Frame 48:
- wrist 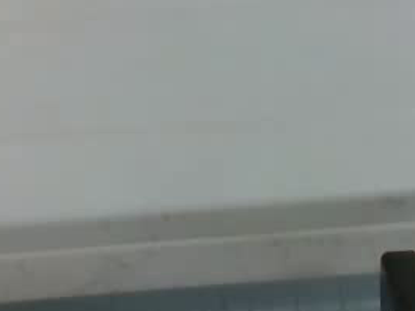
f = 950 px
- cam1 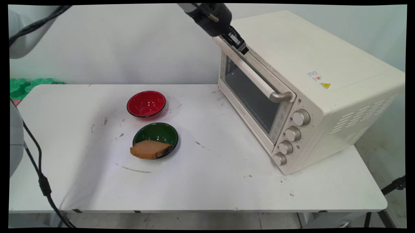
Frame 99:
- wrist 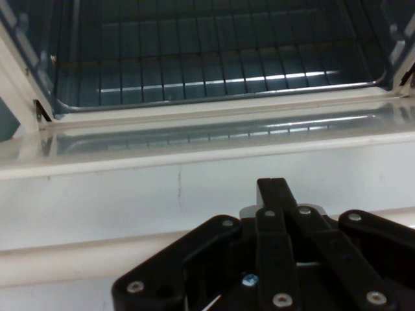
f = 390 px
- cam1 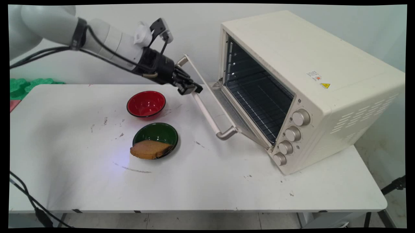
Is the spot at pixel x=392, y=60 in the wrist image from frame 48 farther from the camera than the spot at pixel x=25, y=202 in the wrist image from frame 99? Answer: No
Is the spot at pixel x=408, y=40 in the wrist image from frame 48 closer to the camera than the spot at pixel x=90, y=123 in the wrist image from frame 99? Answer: Yes
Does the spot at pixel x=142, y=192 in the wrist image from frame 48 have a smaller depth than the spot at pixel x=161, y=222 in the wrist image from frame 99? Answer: Yes
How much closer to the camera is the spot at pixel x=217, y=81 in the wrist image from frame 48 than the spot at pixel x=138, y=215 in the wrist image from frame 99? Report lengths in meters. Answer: 0.20 metres
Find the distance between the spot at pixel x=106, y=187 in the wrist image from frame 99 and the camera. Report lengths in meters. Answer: 0.45 metres
